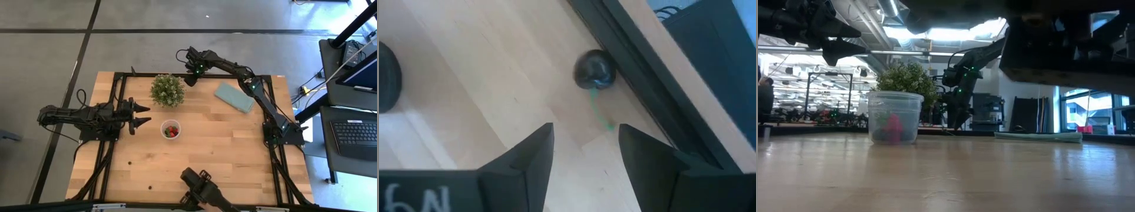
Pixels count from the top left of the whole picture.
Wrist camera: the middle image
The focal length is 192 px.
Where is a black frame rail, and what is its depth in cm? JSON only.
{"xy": [645, 76], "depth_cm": 10.3}
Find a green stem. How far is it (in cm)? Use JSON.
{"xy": [596, 109], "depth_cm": 12.3}
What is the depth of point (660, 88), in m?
0.102
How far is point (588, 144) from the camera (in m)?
0.127
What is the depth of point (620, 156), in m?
0.123
